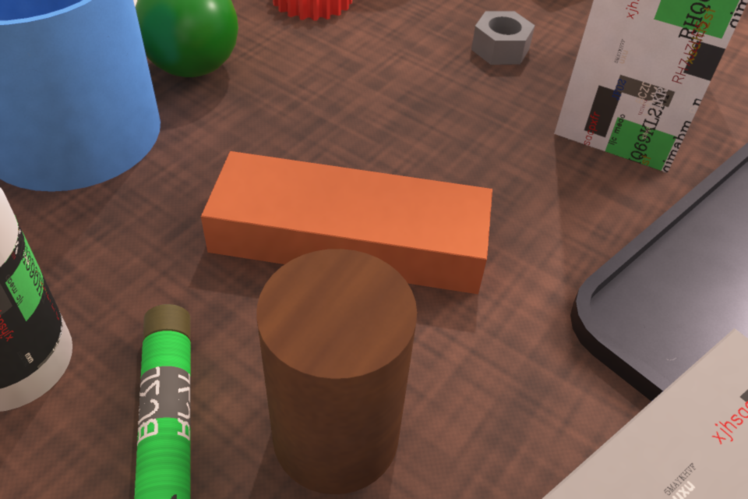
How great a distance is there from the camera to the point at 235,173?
0.337 m

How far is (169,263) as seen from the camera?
33.2 centimetres

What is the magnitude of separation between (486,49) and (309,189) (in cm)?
17.5

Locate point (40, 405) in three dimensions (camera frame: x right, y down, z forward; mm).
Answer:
(-129, 60, 283)

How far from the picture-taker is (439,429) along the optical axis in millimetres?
283

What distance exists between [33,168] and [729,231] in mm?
337

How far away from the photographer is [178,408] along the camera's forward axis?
266 mm

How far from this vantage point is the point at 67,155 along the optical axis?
344mm

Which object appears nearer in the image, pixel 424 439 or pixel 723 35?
pixel 424 439

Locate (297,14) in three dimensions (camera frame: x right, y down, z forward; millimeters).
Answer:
(-49, -151, 471)

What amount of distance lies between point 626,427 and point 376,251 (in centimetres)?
13.7

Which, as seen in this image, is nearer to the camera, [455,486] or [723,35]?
[455,486]

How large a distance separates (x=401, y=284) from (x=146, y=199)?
18.0cm

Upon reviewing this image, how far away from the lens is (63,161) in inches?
13.62

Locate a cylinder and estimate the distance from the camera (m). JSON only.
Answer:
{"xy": [336, 366], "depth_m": 0.207}

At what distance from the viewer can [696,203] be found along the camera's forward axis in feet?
1.192

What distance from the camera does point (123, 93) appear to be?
0.344m

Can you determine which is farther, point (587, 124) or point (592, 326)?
point (587, 124)
